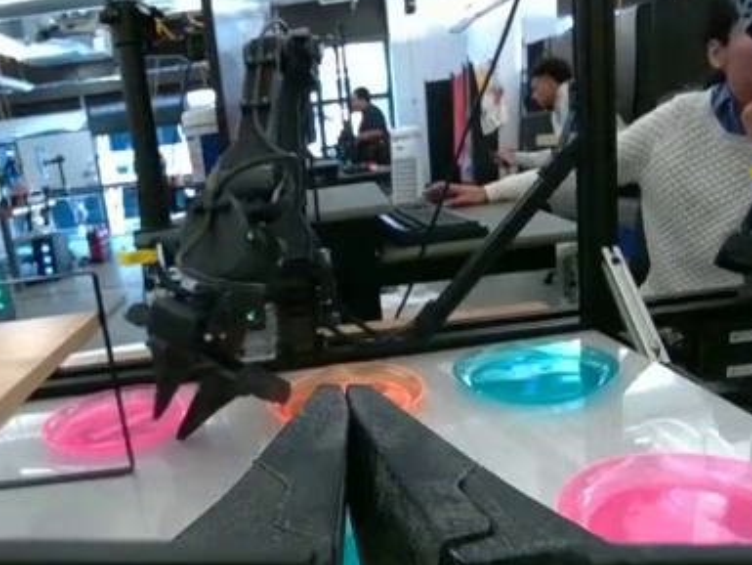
In the wrist camera view, aligning the jaws with the pink plate located at [647, 499] takes a move of 22 cm to the right and 19 cm down.
The gripper's remaining advance to be level with the pink plate located at [647, 499] is 24 cm.
